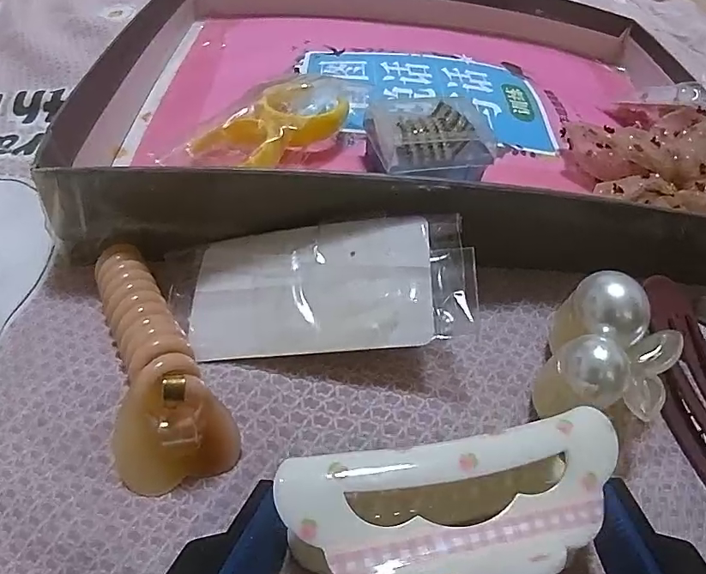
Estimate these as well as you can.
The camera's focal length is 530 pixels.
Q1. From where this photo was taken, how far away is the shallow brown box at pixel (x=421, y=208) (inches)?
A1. roughly 6.1 inches

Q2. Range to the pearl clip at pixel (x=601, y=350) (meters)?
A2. roughly 0.124 meters

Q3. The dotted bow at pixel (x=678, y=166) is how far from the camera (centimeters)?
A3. roughly 20.3 centimeters

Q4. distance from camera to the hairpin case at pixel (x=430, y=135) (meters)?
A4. roughly 0.196 meters

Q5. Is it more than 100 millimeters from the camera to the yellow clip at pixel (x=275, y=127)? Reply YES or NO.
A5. YES

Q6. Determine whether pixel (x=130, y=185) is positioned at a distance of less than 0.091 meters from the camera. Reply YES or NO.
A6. NO

